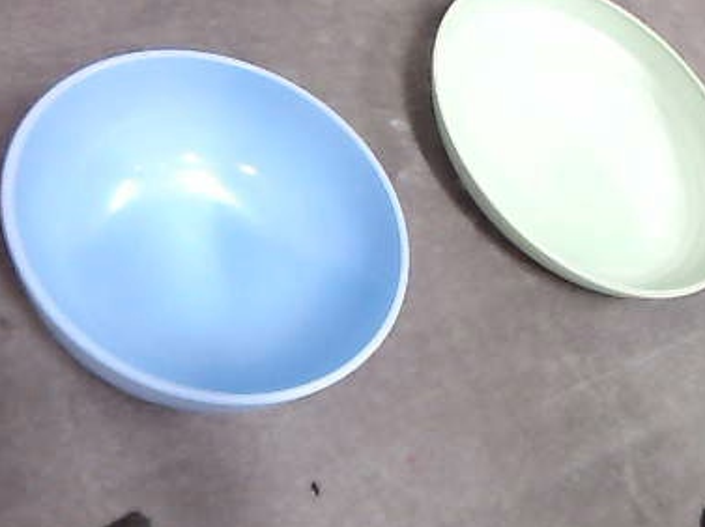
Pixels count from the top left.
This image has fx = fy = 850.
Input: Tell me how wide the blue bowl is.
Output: 5.4 inches
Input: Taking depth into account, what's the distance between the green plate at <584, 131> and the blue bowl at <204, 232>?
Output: 9.4 inches
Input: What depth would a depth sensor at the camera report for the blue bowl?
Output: 13.2 inches
